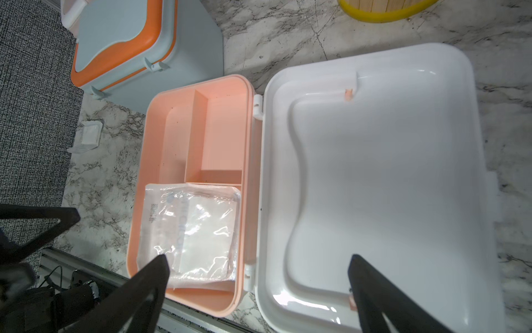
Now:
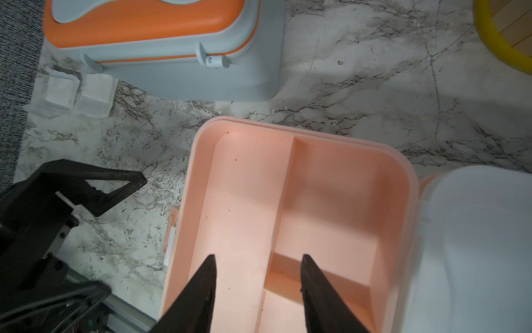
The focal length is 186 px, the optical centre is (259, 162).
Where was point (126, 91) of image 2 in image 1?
[131, 121]
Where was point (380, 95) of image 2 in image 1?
hidden
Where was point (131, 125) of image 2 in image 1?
[135, 142]
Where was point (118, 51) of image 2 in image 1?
[107, 77]
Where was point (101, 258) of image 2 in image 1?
[118, 248]
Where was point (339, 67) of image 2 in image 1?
[260, 60]
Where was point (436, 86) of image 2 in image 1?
[323, 50]
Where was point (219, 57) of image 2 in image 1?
[157, 63]
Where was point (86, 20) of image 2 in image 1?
[90, 66]
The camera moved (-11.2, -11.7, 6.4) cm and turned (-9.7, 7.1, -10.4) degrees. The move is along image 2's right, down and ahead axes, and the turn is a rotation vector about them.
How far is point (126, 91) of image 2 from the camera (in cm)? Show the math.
Match in image 1: (131, 121)
Lens distortion: small, but non-square pixels can throw off triangulation
Estimated depth ≈ 35.9 cm
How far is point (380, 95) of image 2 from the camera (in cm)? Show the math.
Match in image 1: hidden, so can't triangulate
Estimated depth ≈ 24.0 cm
